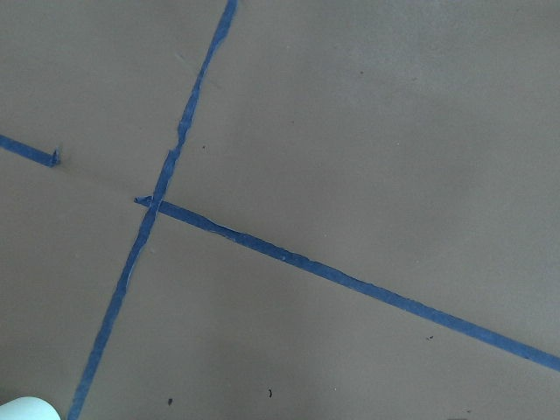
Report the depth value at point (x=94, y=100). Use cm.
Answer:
33.4 centimeters or so.
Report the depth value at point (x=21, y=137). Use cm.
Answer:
33.8 centimeters or so.
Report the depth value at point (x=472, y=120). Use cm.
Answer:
31.5 centimeters or so.
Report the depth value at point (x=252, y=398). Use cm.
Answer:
32.8 centimeters or so.
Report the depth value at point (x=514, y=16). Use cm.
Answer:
31.2 centimeters or so.
